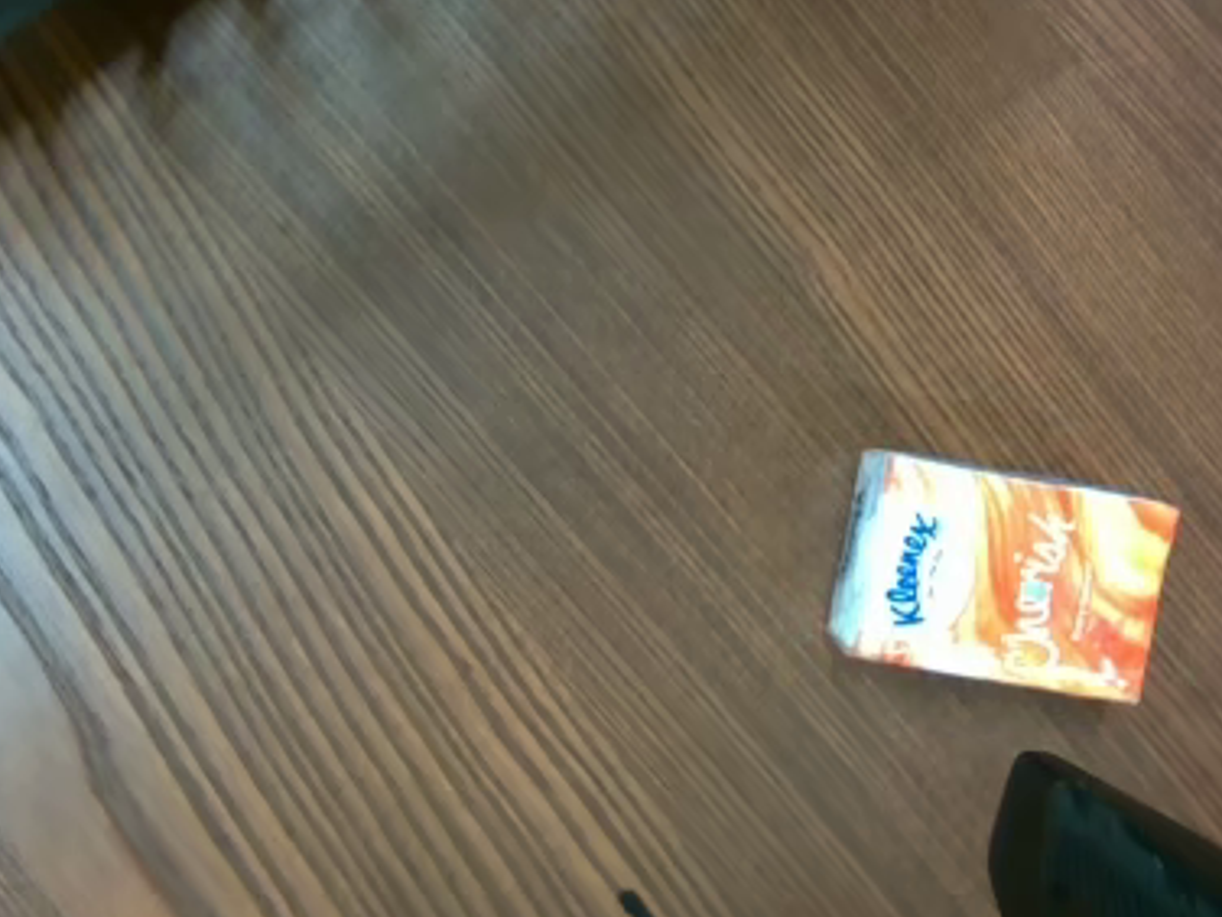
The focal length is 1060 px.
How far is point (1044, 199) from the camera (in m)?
0.289
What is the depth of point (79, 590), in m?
0.294
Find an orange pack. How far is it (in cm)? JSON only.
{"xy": [1002, 570], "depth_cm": 25.7}
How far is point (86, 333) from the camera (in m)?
0.295
